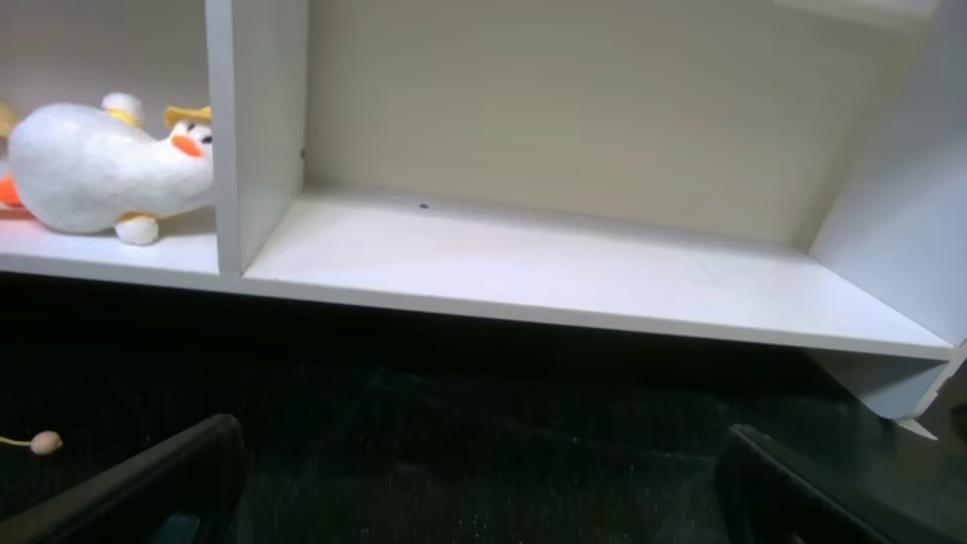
Determine the left-right offset of the white plush duck from the fingertips. Reply in plain English.
=> From here, 21.8 cm to the left.
Still short of the white plush duck after the jaws advance 40 cm straight ahead? Yes or no?
=> no
